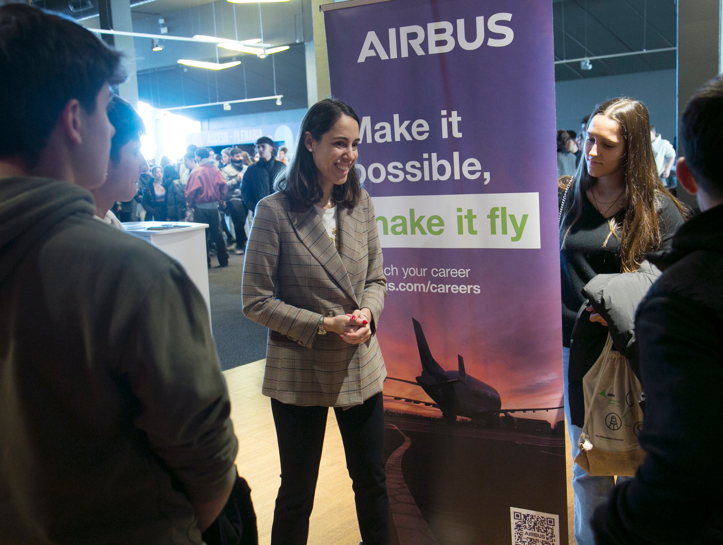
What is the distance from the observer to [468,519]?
2.18 m

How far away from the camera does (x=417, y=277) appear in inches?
86.2

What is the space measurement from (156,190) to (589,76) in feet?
37.0

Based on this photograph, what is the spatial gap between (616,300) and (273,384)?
105 cm

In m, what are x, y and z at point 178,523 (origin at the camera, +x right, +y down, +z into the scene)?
(-0.26, 0.36, 0.85)

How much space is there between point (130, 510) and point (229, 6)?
1371cm

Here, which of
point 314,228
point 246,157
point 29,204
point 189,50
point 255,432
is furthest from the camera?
point 189,50

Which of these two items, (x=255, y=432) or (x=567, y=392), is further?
(x=255, y=432)

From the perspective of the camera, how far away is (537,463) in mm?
2062

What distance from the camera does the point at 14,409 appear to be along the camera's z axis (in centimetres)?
79

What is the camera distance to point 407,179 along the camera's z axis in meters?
2.14

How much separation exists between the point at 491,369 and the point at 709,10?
1548 millimetres

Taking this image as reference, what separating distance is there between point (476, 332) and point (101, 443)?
1.51m

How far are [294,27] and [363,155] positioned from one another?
39.9ft

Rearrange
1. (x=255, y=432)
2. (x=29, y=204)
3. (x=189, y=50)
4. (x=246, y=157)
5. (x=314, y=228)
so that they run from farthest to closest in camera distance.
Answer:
1. (x=189, y=50)
2. (x=246, y=157)
3. (x=255, y=432)
4. (x=314, y=228)
5. (x=29, y=204)

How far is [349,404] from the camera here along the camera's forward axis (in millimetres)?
1790

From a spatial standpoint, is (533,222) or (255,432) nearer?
(533,222)

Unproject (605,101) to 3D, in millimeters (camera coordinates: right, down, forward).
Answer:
(842, -590, 2045)

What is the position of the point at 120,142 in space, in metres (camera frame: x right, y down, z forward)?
(-0.58, -0.31, 1.42)

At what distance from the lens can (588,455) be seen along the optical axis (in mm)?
1876

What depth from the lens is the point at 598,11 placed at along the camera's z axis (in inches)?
494

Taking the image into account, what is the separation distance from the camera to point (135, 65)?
32.9 feet

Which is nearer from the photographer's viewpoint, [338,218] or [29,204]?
[29,204]
